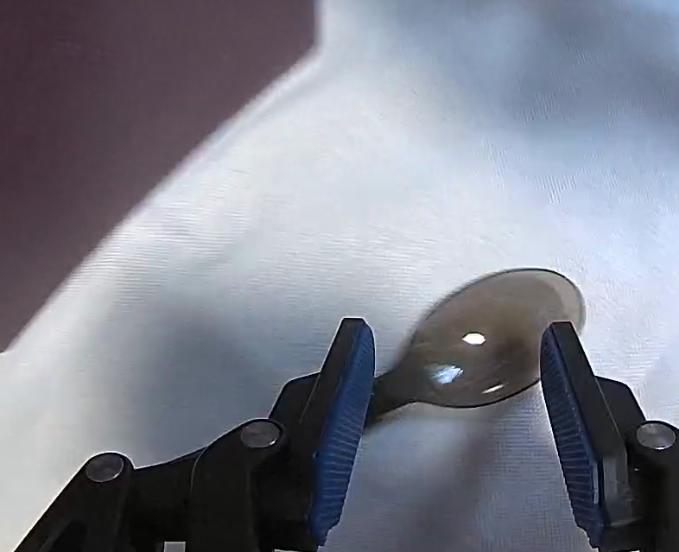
(1) For this image, determine the depth of point (x=493, y=527). Answer in cm.
Solution: Roughly 13.3 cm.
(2) For this image, determine the depth of point (x=238, y=187). Answer in cm.
Solution: Roughly 17.1 cm.
(3) For this image, determine the depth of point (x=317, y=193). Answer in cm.
Solution: Roughly 16.7 cm.
